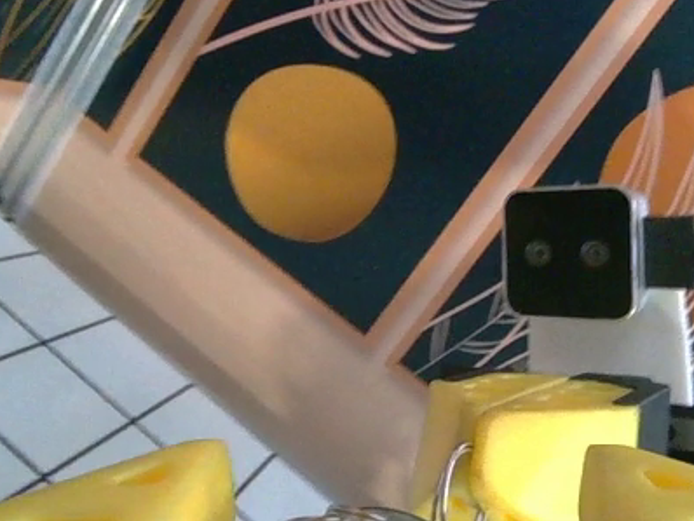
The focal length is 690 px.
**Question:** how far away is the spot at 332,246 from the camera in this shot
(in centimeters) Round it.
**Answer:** 69 centimeters

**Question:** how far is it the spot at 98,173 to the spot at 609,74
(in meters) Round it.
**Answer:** 0.53 meters

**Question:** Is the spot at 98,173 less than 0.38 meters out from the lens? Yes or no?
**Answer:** no

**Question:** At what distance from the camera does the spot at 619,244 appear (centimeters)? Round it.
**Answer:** 20 centimeters

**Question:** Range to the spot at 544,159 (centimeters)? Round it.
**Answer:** 62 centimeters

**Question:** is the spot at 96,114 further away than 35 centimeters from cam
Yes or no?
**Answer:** yes

